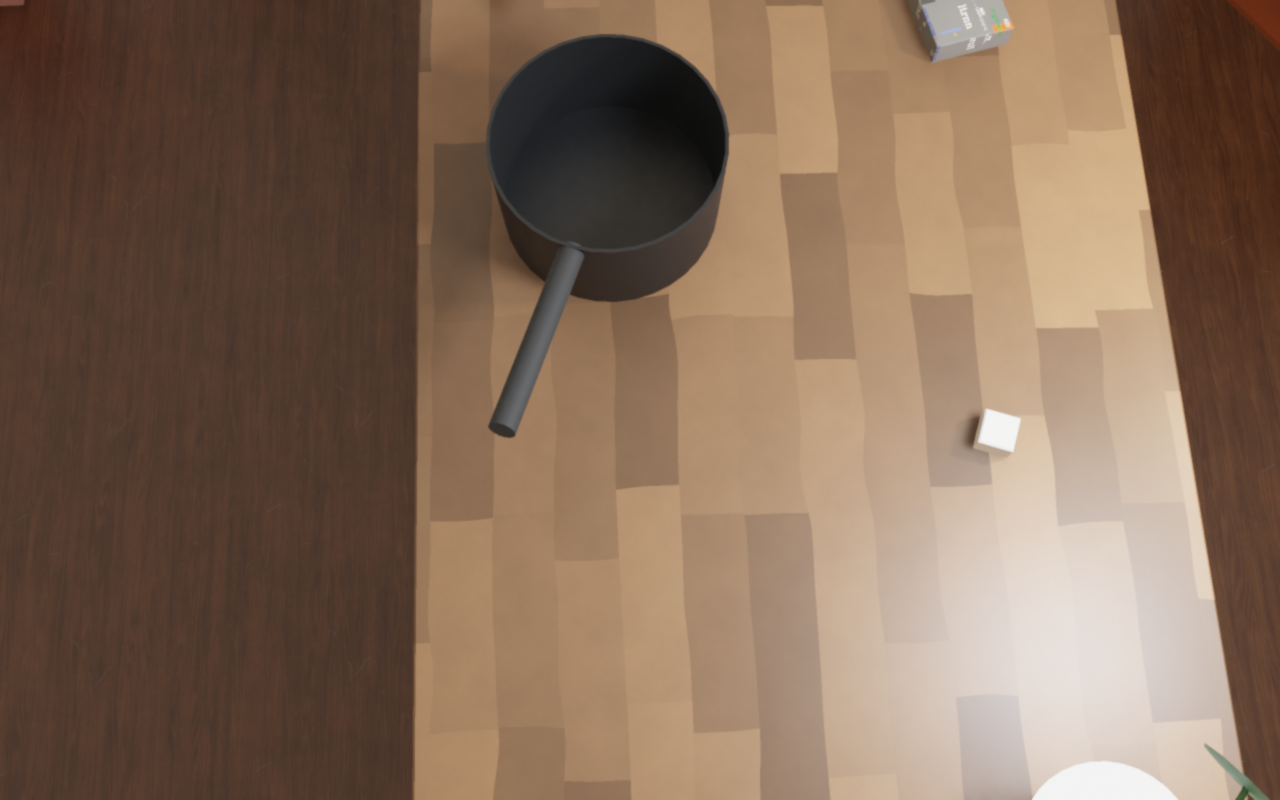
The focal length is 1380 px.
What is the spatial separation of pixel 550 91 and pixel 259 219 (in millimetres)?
1157

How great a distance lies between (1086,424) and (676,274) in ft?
1.226

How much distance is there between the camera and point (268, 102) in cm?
230.5

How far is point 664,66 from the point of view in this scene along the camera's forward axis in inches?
46.63

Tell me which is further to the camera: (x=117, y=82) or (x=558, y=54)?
(x=117, y=82)

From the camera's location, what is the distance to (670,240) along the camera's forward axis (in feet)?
3.670

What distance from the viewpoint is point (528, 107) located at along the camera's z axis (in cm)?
121.0

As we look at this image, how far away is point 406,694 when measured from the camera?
201.4 centimetres

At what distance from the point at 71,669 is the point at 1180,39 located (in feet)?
6.680

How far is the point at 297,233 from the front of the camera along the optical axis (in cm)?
223.3

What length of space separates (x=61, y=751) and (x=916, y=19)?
1.553 meters

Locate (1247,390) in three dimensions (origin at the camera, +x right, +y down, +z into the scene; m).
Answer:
(0.944, -0.015, 2.151)

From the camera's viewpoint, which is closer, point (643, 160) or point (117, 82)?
point (643, 160)

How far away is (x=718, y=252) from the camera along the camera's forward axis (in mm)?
1230

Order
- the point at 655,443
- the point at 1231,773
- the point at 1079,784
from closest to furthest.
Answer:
the point at 1231,773 < the point at 1079,784 < the point at 655,443

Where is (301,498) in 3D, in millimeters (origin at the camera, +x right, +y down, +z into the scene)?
(-514, 149, 2102)

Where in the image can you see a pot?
(602, 180)

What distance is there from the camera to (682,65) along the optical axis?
116.4 cm
